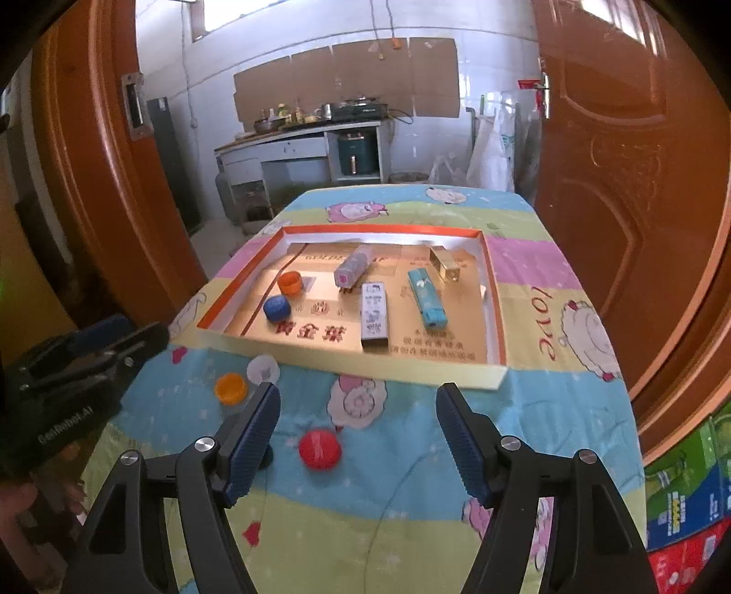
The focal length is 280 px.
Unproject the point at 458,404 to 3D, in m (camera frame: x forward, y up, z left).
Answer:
(0.093, -0.033, -0.035)

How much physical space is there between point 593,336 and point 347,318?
0.28 m

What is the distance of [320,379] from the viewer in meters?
0.24

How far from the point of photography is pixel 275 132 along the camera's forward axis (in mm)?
1487

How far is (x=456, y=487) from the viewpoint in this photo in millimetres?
157

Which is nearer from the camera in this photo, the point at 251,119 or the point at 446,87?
the point at 446,87

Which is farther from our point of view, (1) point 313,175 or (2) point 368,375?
(1) point 313,175

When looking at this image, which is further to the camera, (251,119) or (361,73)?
(251,119)

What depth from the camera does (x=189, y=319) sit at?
0.32m

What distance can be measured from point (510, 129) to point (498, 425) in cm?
149.5

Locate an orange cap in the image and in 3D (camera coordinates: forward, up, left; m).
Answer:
(230, 388), at (0.231, -0.069, 0.118)

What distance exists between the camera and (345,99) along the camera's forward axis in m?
1.66

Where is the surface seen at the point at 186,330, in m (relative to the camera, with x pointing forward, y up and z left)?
(0.306, -0.022, 0.219)

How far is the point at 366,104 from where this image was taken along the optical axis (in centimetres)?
131.7

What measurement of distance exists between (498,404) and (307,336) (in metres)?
0.19

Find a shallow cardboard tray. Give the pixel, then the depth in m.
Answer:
(347, 362), 0.227 m

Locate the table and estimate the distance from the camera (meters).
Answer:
[567, 396], 0.190 meters

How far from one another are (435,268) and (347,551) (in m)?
0.31

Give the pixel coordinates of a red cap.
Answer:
(320, 448)

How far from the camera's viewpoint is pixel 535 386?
204mm

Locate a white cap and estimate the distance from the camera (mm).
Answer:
(262, 369), 242 mm

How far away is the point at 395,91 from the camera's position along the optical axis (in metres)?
1.56
